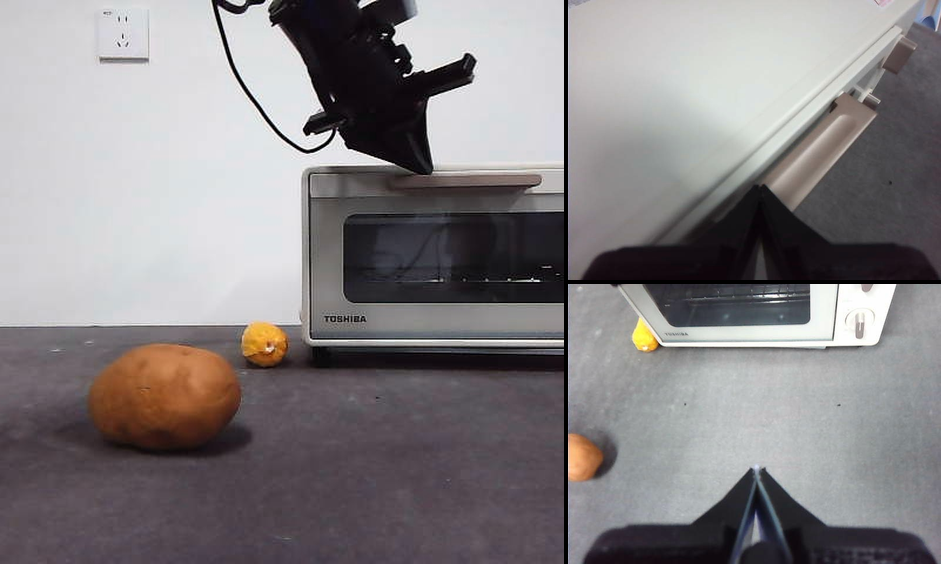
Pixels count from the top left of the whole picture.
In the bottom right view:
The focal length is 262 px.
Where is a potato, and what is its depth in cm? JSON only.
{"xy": [580, 457], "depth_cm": 37.6}
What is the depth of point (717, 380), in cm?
44.9
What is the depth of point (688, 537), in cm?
5.4
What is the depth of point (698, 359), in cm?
47.5
